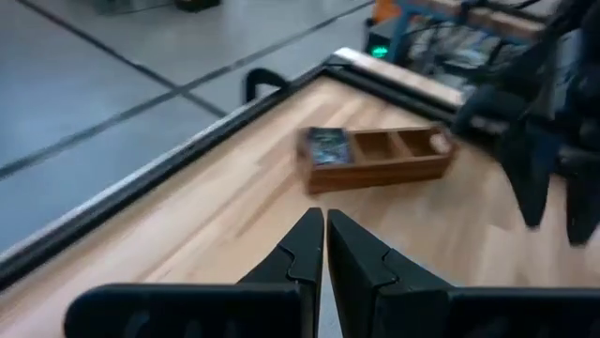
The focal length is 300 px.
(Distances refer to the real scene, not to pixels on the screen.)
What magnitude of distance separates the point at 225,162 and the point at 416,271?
43.2 centimetres

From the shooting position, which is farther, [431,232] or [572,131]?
[431,232]

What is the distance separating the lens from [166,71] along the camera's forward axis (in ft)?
7.784

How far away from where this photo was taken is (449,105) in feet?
2.147

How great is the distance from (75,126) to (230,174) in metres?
1.849

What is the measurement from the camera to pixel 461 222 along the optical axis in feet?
1.464

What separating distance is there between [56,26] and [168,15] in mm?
991

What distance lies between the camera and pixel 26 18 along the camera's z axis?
268.3cm

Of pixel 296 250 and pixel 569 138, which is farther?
pixel 569 138

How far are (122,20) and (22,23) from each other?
763 millimetres

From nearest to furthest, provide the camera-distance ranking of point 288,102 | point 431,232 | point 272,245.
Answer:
point 272,245
point 431,232
point 288,102

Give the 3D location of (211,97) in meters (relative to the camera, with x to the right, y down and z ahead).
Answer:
(-0.660, -0.541, 2.209)

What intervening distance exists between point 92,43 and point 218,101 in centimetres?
136.7

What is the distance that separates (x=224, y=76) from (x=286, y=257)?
2.580 m

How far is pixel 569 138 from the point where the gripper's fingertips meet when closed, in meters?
0.271

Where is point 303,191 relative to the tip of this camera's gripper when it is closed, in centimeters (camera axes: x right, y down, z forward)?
(-0.8, 1.0, 34.0)

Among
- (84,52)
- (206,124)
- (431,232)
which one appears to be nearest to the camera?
(431,232)

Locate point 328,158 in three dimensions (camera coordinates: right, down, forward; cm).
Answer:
(3.8, -1.9, 43.2)

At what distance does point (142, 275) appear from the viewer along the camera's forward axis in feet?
1.088

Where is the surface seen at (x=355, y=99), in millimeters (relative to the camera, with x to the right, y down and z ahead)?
(115, -153, 652)

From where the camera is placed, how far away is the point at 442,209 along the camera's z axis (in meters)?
0.458

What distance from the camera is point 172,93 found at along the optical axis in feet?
7.132

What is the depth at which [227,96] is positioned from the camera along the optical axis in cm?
224.7

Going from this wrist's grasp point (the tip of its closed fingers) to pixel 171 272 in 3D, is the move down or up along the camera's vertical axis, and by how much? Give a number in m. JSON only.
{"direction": "down", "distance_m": 0.094}

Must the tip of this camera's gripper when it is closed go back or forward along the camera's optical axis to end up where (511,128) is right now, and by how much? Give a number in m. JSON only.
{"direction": "forward", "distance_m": 0.158}

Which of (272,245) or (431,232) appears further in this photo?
(431,232)

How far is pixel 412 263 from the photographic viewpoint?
0.223ft
